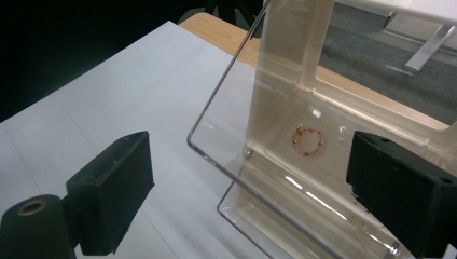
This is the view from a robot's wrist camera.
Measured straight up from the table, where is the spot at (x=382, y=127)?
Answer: 13.1 centimeters.
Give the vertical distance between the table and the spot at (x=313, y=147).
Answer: 13.3 centimeters.
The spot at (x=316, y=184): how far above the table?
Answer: 13.0 centimeters.
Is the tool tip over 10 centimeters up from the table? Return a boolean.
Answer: True.
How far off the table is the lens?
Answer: 30.4 centimeters.
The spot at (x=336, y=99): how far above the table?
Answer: 13.2 centimeters.
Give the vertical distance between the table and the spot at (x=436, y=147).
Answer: 13.2 centimeters.
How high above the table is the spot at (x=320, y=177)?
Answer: 13.0 centimeters.
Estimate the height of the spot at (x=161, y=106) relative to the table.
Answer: 0.0 centimeters.
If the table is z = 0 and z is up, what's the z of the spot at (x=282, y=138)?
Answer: 13.2 centimeters.
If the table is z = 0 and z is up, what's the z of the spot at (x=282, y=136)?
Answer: 13.2 centimeters.
